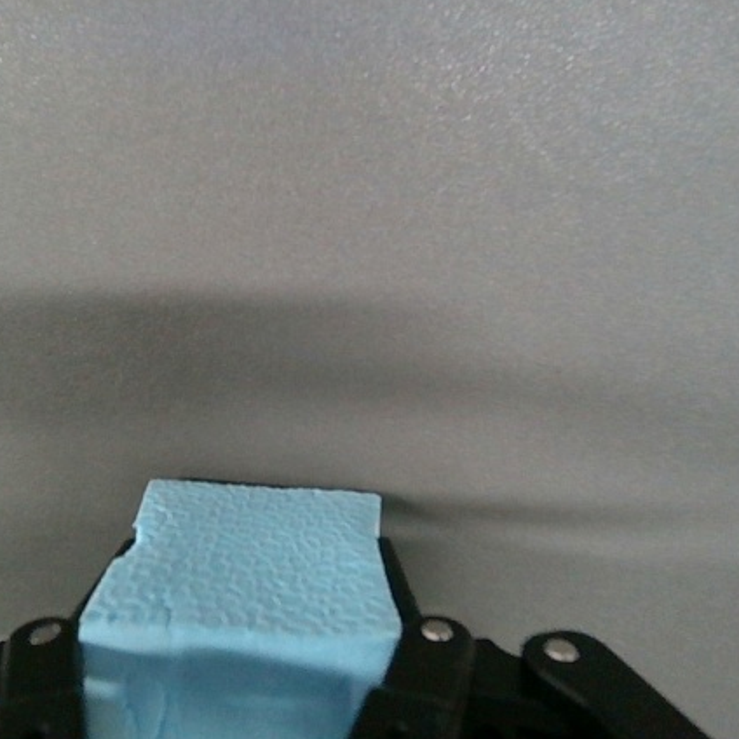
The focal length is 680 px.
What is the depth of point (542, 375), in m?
0.155
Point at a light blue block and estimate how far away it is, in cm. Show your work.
Location: (241, 630)
Opposite edges: (81, 620), (398, 620)
Size in pixels = 398 - 81 = 317 px
Real size ≈ 5.2 cm
Distance from the camera = focal length * real size / size in pixels = 680 * 5.2 / 317 = 11.2 cm
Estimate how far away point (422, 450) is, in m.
0.161
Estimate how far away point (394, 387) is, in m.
0.159
